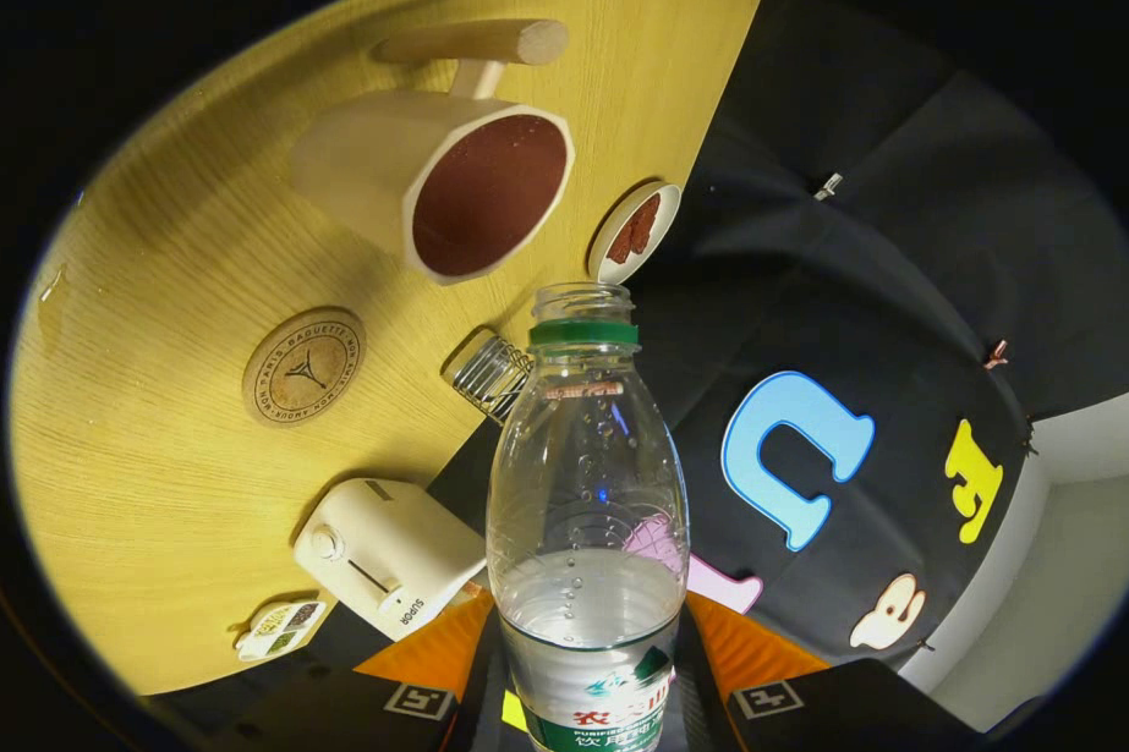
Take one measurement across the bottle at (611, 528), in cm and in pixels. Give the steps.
Real span ≈ 5.5 cm
Endpoints: (487, 528), (686, 528)
Span in the image = 686 − 487 = 199 px
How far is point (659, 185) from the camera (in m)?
0.468
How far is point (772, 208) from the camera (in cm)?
75.5
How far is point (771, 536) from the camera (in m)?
0.665
